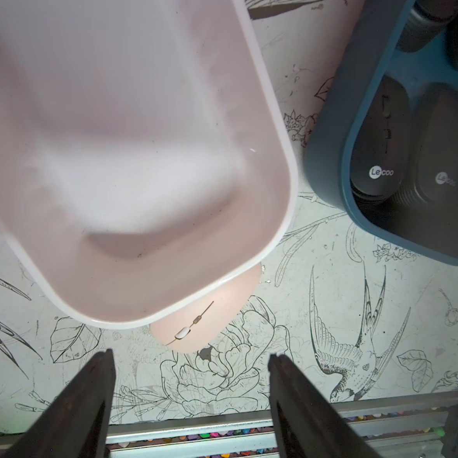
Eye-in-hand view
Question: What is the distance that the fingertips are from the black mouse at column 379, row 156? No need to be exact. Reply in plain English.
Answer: Looks like 20 cm.

